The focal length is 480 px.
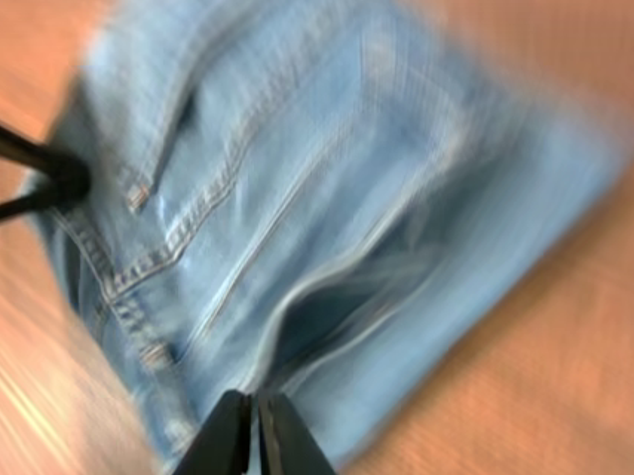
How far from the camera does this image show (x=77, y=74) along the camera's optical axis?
311 mm

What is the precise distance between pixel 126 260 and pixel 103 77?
0.122 m

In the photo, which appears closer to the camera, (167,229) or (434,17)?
(434,17)

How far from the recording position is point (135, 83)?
0.283m

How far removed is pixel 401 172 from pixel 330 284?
0.058 metres

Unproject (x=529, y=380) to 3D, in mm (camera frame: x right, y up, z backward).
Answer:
(83, -57, -202)

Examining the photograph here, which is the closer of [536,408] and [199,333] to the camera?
[536,408]

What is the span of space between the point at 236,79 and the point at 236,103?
0.013 metres

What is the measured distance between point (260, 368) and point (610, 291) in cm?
14.9

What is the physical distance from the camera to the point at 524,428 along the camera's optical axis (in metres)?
0.201

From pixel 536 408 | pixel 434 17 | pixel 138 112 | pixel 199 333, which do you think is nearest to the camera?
pixel 536 408

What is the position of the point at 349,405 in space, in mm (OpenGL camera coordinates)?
(14, -74, -216)

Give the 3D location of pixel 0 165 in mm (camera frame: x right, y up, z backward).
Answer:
(-240, 55, -337)

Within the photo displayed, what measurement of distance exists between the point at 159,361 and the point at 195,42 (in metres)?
0.181

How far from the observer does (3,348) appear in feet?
1.054

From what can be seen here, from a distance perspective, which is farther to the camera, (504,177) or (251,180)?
(251,180)

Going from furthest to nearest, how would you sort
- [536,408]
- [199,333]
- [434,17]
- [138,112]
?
[138,112], [199,333], [434,17], [536,408]

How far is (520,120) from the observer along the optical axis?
204 millimetres

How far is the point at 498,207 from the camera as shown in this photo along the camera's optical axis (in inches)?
8.06

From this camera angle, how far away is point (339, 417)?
0.217 metres

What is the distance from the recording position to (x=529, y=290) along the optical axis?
0.204 metres

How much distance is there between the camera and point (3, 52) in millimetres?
349

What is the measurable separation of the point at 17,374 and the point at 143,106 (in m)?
0.208
